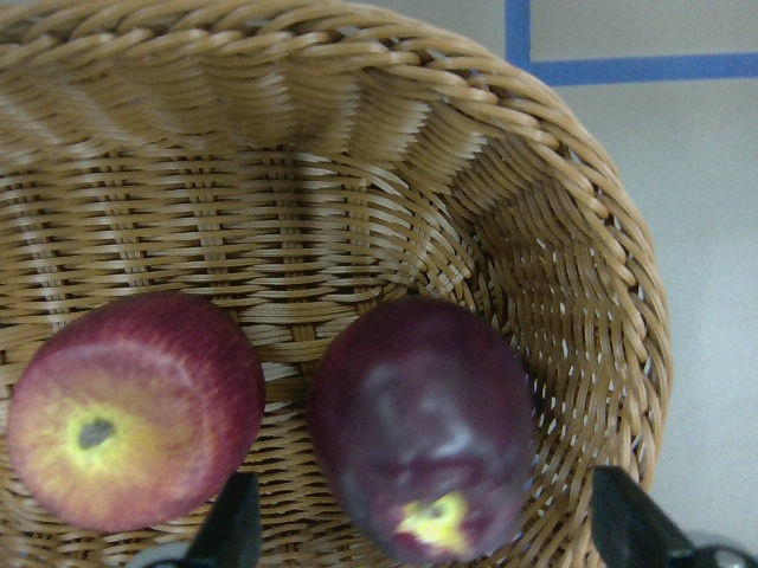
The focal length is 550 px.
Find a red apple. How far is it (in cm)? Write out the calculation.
Pixel: (135, 417)
Endpoints: (75, 321), (198, 506)
Span in pixels = √((198 - 75)² + (506 - 321)²) = 222 px
Real span ≈ 7.0 cm
Distance from the camera = focal length × real span / span in pixels = 550 × 7.0 / 222 = 17.3 cm
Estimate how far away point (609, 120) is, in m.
0.227
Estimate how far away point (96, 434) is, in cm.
16.4
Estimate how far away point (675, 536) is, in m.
0.111
